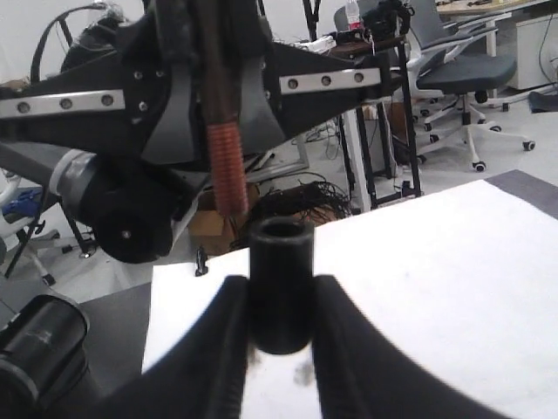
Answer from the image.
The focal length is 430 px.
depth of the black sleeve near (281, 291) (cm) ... 11.1
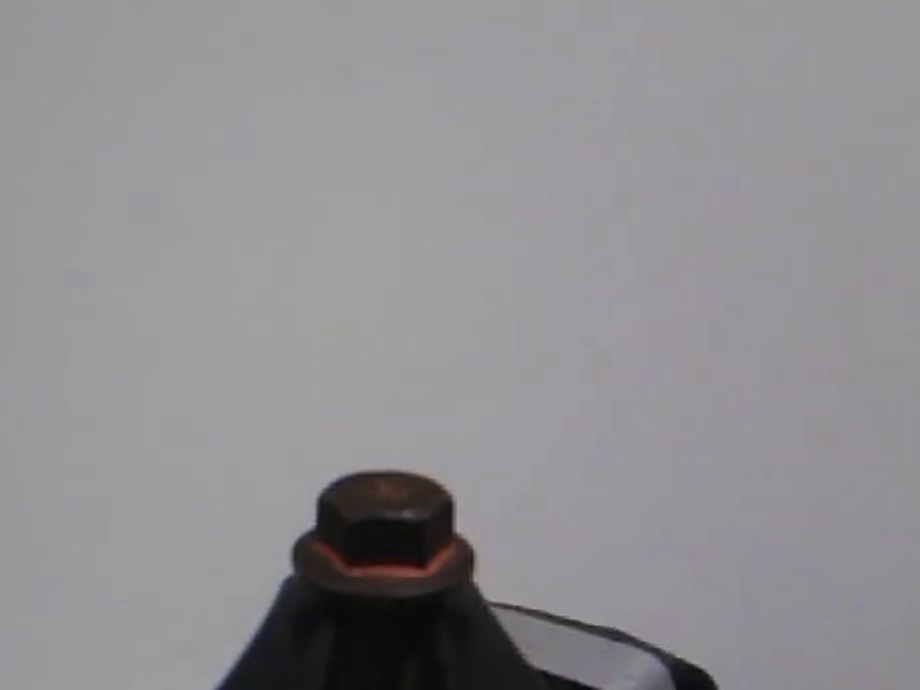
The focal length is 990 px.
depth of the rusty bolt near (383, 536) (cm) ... 10.5
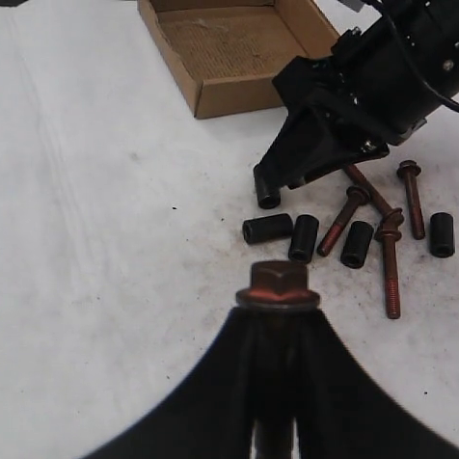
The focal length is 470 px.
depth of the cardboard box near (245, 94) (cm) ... 40.2
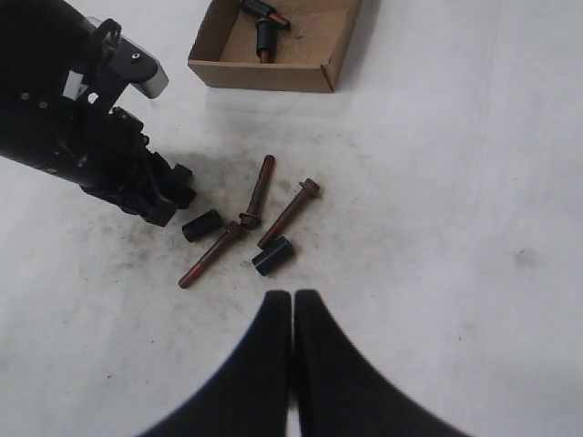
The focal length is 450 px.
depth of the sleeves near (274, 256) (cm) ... 37.4
